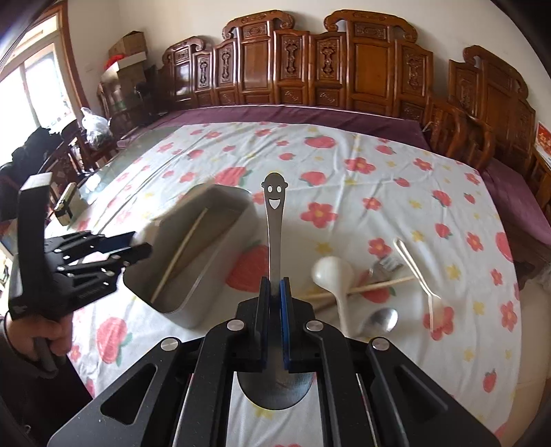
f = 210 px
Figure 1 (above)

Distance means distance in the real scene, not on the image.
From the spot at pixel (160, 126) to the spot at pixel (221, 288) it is 57.3 inches.
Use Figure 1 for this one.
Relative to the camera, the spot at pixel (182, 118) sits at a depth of 48.8 inches.
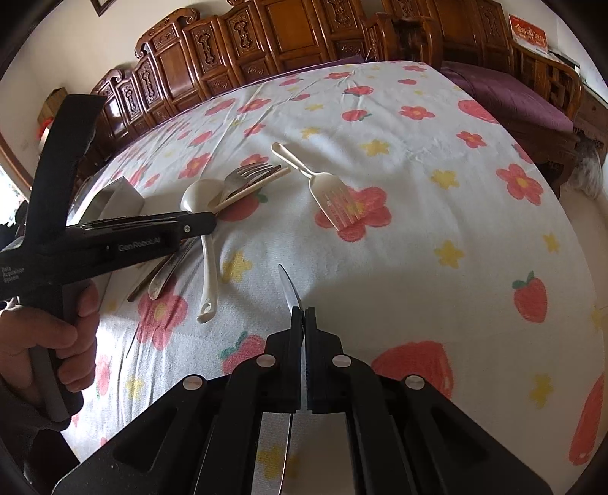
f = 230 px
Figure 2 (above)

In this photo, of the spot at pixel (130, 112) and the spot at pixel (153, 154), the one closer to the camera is the spot at pixel (153, 154).
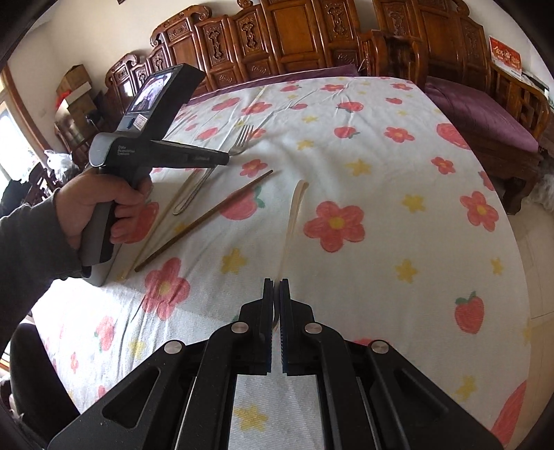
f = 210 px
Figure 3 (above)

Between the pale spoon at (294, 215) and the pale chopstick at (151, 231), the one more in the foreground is the pale spoon.
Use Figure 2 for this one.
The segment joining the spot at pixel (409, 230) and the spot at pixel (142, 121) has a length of 70.1 inches.
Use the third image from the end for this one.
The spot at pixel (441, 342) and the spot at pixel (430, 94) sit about 45.9 inches from each other.
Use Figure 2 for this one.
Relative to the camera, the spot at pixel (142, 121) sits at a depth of 44.4 inches.
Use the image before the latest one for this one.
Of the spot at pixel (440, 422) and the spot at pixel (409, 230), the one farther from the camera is the spot at pixel (409, 230).
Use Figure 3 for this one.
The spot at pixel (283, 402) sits 4.5 inches from the camera.
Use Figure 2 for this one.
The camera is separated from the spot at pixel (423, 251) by 5.4 inches.
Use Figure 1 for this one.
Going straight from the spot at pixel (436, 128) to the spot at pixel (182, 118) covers 59.6 inches.
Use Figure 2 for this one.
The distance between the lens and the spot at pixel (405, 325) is 4.6 inches.
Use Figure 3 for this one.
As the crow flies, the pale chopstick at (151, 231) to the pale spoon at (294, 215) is 7.5 inches.
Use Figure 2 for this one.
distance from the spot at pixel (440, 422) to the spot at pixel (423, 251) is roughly 4.3 inches
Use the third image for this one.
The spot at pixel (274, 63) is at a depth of 35.1 inches.
